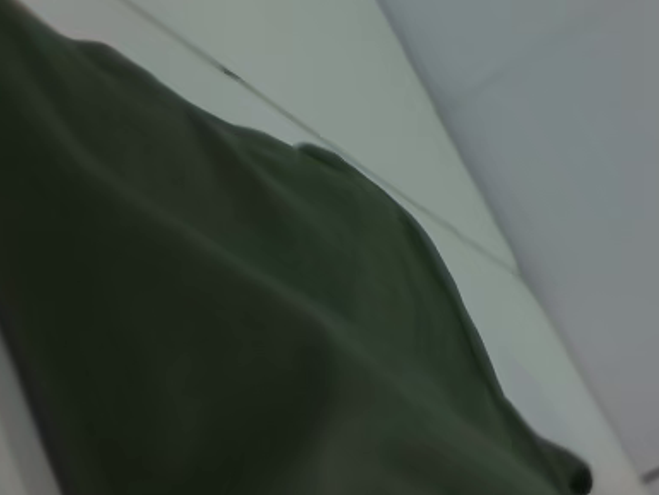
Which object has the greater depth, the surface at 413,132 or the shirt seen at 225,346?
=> the surface at 413,132
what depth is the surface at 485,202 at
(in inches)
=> 36.7 in
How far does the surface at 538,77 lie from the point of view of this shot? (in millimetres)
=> 944 mm
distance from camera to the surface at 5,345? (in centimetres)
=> 24.9 cm
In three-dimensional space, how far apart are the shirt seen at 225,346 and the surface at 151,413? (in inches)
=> 1.0 in
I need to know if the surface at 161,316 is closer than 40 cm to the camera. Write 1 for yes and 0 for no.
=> 1
